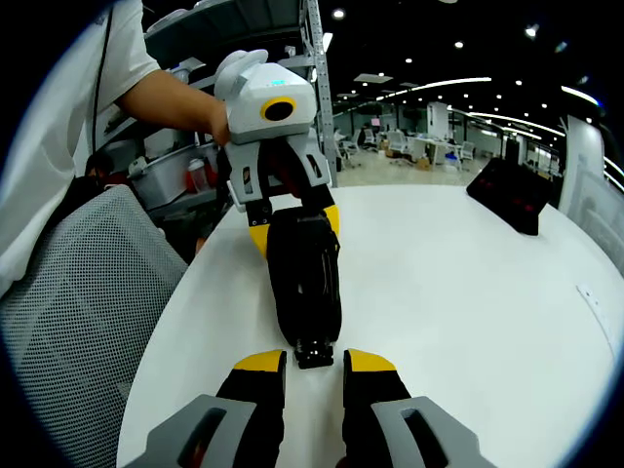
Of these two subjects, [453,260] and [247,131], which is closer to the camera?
[247,131]

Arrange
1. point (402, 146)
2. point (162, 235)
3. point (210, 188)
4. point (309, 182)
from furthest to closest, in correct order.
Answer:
point (402, 146) → point (210, 188) → point (162, 235) → point (309, 182)

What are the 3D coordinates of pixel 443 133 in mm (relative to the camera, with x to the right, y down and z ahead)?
(3477, -3103, 4173)

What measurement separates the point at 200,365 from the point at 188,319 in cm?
6.3

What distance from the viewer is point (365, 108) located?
481.6 cm

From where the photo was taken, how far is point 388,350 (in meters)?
0.135

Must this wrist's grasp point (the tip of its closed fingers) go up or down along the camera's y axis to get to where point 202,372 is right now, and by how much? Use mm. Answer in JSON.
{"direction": "down", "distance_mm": 39}

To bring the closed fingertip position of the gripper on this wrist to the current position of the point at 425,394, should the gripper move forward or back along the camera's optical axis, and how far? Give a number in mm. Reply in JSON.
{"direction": "back", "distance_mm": 28}

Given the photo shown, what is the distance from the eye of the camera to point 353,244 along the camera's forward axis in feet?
0.878

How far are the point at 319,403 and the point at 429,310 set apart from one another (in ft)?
0.398

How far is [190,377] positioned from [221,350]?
39mm

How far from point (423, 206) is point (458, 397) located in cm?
34.2

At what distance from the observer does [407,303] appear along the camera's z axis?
17.1cm

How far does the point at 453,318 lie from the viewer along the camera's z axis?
145 mm

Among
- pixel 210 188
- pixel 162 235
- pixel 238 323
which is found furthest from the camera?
pixel 210 188

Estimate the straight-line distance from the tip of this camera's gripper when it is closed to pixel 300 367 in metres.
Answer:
0.026

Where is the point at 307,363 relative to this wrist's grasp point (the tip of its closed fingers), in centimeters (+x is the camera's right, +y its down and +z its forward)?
(-0.9, 1.8, 0.0)

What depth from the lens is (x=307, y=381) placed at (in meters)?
0.123

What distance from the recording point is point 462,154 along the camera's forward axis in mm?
3774

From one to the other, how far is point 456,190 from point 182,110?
608 mm

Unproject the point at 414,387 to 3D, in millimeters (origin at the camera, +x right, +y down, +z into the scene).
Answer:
(68, 95, 104)

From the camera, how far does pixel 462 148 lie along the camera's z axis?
12.431 ft

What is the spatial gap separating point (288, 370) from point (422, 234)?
0.811 feet

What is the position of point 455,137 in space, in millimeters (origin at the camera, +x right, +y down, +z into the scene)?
(3831, -2979, 4062)

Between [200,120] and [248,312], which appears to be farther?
[200,120]

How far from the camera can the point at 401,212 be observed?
1.116 ft
